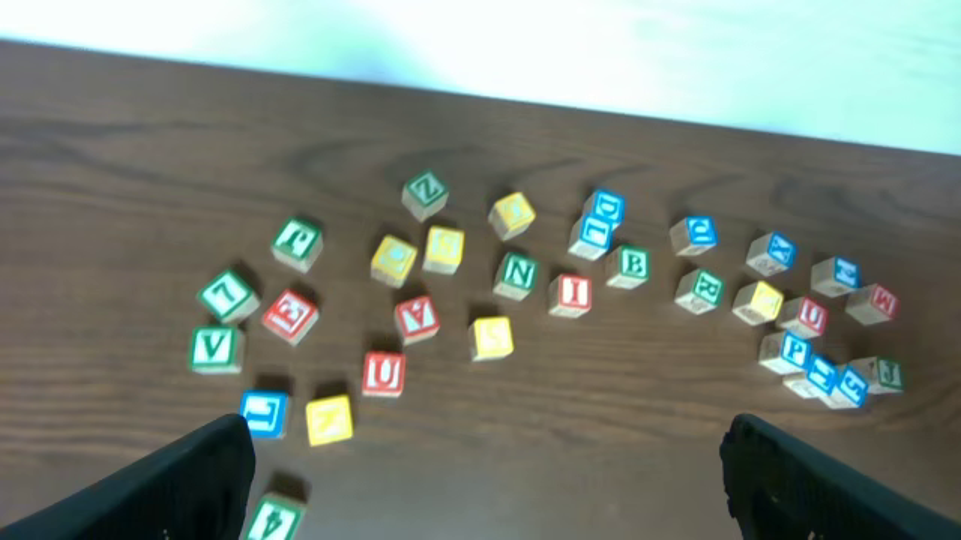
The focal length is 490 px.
[INFO] lateral gap from the gripper to the yellow block @ x=328, y=411: Left: 11 cm
[INFO] TCP lateral offset to the green cube @ x=218, y=339: Left: 20 cm
[INFO] the yellow block @ x=328, y=411 offset from the gripper tips along pointing direction: 20 cm
